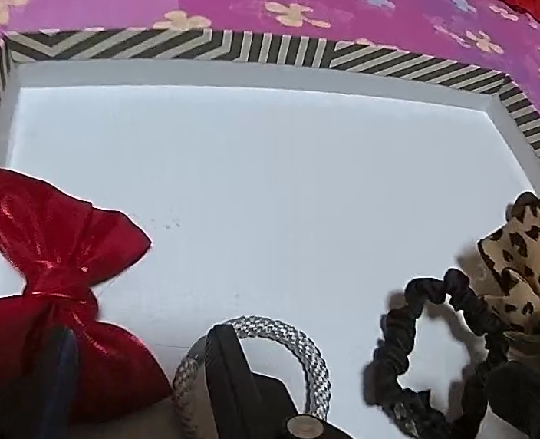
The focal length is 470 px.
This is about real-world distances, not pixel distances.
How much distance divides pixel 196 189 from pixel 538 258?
159mm

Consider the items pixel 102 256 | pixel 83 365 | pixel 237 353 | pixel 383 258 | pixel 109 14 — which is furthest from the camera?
pixel 109 14

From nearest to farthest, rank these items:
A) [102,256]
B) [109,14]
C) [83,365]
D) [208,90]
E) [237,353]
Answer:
[237,353], [83,365], [102,256], [208,90], [109,14]

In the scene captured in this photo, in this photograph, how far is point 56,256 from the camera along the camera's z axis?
0.495 feet

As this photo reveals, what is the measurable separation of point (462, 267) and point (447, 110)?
131 mm

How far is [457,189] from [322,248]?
4.16 inches

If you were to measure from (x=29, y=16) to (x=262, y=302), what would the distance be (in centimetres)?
22.8

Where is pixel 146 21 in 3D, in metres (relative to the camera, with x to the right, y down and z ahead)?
(-0.078, -0.135, 0.292)

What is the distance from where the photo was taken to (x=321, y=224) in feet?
0.710

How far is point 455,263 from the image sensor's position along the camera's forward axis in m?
0.225

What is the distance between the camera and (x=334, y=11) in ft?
1.207

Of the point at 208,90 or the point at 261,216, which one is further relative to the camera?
the point at 208,90

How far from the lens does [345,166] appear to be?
9.59 inches

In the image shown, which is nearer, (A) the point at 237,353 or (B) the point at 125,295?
(A) the point at 237,353

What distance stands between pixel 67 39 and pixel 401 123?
199 millimetres

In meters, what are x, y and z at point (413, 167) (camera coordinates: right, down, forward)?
(0.083, -0.028, 0.260)

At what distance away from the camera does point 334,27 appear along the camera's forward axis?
350 mm

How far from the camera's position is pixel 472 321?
0.183 metres

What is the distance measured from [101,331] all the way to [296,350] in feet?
0.240

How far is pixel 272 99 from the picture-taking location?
262 millimetres

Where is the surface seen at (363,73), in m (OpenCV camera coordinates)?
(0.060, -0.087, 0.275)

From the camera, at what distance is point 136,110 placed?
0.231 metres

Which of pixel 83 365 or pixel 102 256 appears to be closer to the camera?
pixel 83 365
